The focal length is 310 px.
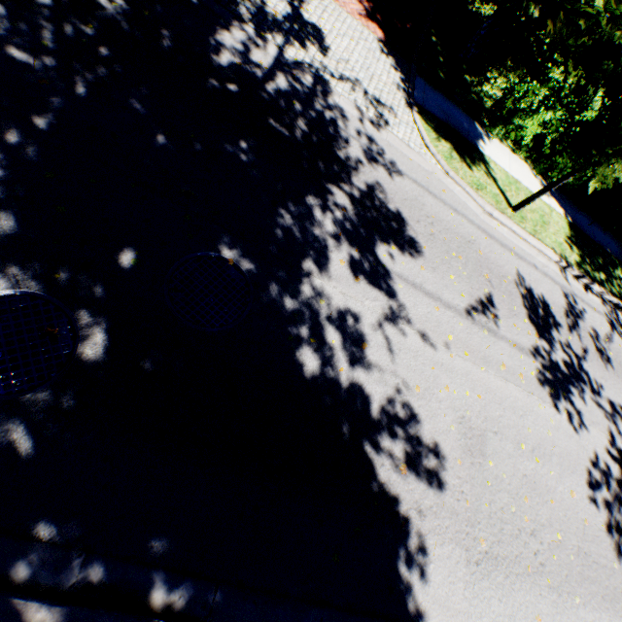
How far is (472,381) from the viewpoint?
5.90 metres

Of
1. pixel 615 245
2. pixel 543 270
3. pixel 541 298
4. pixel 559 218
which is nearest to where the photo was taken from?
pixel 541 298

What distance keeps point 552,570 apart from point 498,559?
51.2 inches

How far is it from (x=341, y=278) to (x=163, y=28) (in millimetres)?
5388

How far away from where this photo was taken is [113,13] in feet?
16.8

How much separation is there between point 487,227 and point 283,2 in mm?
7187

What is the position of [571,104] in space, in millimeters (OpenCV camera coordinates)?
(5179, -4099, 6172)

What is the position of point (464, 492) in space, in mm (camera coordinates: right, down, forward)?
(2474, 2930, 5027)

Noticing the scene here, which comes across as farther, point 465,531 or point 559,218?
point 559,218

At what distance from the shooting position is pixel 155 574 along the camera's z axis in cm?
315

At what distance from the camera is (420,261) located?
6.35 meters

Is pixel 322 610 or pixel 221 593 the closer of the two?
pixel 221 593

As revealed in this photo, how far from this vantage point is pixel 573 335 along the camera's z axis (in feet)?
26.2

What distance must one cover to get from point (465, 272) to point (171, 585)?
7.10 m

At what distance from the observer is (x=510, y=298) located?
288 inches

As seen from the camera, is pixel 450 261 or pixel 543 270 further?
pixel 543 270

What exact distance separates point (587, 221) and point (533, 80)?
5.23m

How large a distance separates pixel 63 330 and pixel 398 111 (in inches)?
331

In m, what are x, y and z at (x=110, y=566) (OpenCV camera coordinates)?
(-1.95, 2.48, 3.03)

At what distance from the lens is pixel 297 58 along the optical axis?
6.77 m

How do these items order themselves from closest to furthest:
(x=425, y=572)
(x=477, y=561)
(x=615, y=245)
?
(x=425, y=572) < (x=477, y=561) < (x=615, y=245)

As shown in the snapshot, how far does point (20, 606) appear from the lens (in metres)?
2.63

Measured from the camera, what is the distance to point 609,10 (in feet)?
24.7
